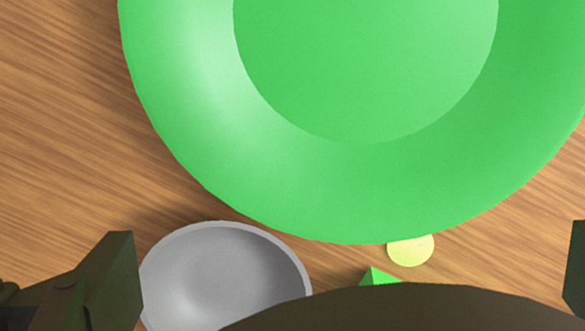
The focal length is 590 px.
the coin at (411, 251) depth from viewpoint:
30 cm
the point at (175, 51) distance to camera:
25 cm
closest to lens, the bowl at (214, 280) or the plate at (366, 84):
The plate
distance camera to the point at (383, 271):
30 cm
